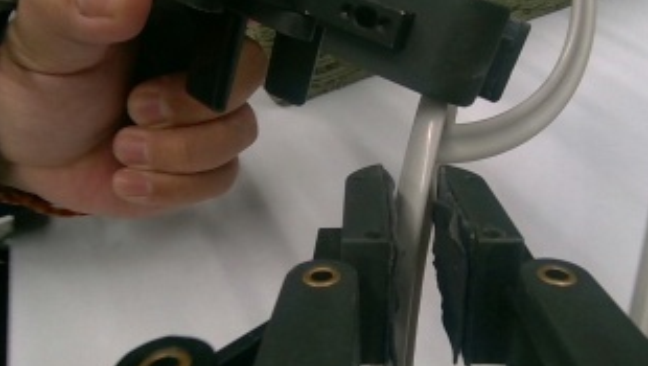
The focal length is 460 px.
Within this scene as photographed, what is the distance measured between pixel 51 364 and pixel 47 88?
0.118 meters

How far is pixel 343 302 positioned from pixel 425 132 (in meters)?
0.043

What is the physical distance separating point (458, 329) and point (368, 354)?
1.6cm

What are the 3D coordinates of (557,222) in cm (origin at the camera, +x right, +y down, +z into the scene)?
(11.4, 2.0, 21.2)

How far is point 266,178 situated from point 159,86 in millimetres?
107

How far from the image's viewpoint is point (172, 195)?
0.175 metres

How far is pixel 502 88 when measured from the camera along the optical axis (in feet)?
0.410

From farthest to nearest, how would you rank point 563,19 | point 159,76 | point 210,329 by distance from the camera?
point 563,19 > point 210,329 > point 159,76

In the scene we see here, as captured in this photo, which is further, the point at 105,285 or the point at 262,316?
the point at 105,285

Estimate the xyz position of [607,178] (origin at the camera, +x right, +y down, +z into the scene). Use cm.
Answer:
(15.0, -0.2, 22.6)

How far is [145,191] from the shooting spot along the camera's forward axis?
0.567 ft

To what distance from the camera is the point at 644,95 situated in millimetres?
267

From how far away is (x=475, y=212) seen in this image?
0.256 feet

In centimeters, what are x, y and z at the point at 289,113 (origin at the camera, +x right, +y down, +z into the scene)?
(-2.1, -4.5, 29.7)

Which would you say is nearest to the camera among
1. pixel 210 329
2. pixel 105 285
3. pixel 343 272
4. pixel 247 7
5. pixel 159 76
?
pixel 343 272

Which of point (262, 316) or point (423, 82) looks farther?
point (262, 316)

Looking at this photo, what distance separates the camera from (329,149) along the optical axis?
26.9 cm

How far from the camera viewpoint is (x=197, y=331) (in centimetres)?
20.1

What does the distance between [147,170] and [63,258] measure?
0.103 m

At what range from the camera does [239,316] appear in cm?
20.3

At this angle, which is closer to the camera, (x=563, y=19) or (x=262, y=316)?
(x=262, y=316)

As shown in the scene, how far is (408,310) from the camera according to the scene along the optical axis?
0.286 ft

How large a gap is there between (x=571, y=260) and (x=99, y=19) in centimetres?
20.2
